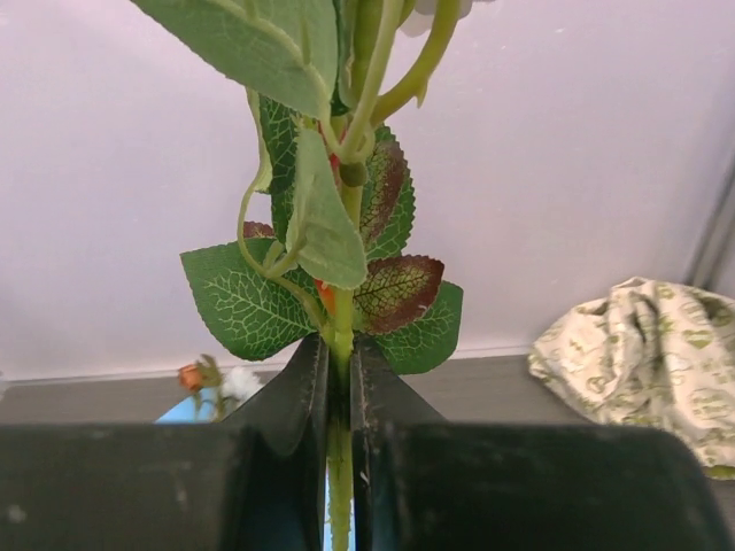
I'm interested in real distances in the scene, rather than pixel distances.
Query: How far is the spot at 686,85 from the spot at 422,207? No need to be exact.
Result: 32 centimeters
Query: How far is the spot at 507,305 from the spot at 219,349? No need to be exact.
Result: 47 centimeters
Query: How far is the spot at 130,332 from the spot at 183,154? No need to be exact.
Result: 35 centimeters
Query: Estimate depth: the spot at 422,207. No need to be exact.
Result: 65 centimeters
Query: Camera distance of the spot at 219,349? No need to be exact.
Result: 82 centimeters
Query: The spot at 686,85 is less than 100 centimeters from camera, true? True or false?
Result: True
